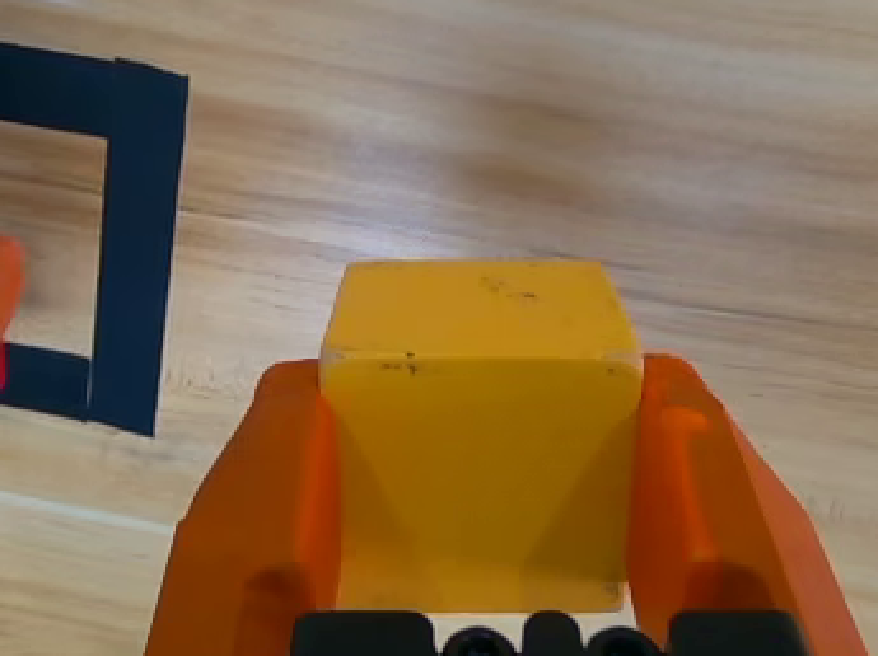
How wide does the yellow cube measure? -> Approximately 0.040 m.
